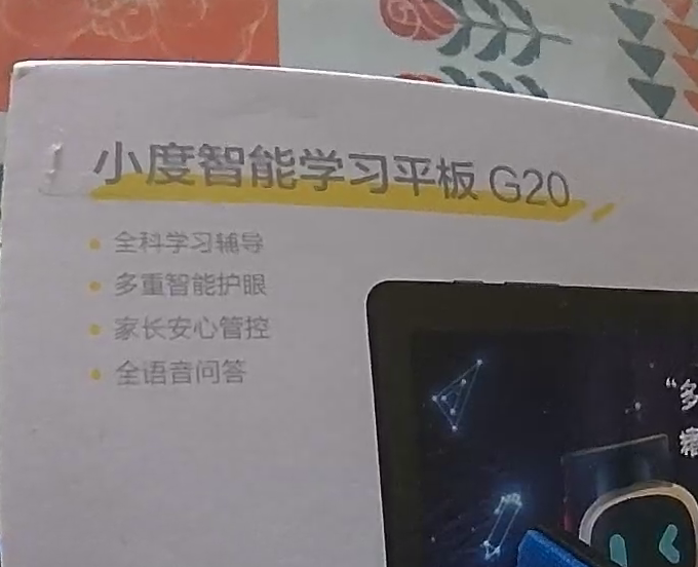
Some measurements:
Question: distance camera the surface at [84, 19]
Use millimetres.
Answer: 230 millimetres

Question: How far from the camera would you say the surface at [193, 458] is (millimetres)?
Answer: 122 millimetres

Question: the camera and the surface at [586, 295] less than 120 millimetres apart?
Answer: No

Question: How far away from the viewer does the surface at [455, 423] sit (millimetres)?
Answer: 140 millimetres

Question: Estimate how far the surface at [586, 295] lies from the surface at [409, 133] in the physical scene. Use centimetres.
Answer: 5.0 centimetres

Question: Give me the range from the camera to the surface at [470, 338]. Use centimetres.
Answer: 14.5 centimetres

